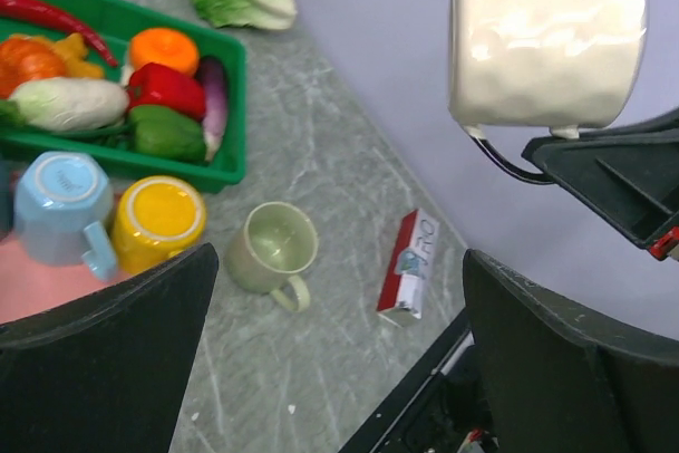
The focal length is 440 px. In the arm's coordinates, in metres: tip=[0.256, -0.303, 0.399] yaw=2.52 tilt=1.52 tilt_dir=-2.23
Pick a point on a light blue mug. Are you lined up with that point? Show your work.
Light blue mug: at (62, 193)
Going straight down, the gripper lands at: (143, 420)
Error right in the image ≈ -0.125 m
Error up in the image ≈ 0.148 m
Image right, in the arm's axes = (cos(yaw), sin(yaw)) = (cos(2.52), sin(2.52)) = (-0.813, 0.582)
Image up, in the arm's axes = (-sin(yaw), cos(yaw)) = (-0.582, -0.813)
Move = error right × image right + error up × image up = -0.125 × (-0.813, 0.582) + 0.148 × (-0.582, -0.813) = (0.015, -0.193) m
Goal = tip + move = (0.256, -0.303) + (0.015, -0.193) = (0.271, -0.496) m
Length of the move = √(0.015² + (-0.193)²) = 0.194 m
Lined up (within 0.02 m)? 0.194 ≥ 0.02, so no
